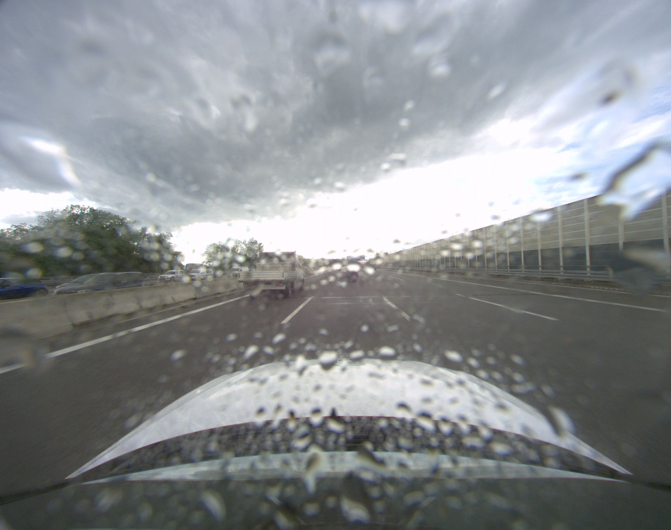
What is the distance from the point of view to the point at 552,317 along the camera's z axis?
6.82 m

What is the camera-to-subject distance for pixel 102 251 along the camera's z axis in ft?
184

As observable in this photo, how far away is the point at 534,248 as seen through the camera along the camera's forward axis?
69.6 feet

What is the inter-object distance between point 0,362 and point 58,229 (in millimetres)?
74838

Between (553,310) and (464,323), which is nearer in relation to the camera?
(464,323)

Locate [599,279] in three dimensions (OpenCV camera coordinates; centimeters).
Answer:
(1488, 88, 1441)

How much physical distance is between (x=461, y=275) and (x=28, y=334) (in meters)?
31.3

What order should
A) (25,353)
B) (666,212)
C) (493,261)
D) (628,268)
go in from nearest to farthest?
(25,353) → (666,212) → (628,268) → (493,261)

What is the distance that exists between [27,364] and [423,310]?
8.81 meters

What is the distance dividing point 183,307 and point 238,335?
5701 mm

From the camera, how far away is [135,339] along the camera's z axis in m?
5.52

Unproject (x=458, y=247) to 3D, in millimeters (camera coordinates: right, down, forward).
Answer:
(16798, -2298, 35536)

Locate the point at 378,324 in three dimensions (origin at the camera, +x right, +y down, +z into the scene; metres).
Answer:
(0.96, 1.54, 6.40)

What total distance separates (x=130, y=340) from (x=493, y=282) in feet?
68.9

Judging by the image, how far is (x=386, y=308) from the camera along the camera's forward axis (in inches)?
336

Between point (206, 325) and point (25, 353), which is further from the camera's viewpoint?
point (206, 325)

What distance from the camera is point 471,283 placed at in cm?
1781

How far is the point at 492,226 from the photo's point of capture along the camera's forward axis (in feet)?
89.1

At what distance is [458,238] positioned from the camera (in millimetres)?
35360

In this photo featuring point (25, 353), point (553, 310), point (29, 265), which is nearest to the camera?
point (25, 353)

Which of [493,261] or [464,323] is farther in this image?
[493,261]

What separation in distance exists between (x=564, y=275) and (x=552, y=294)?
775cm

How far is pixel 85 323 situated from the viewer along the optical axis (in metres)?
6.77
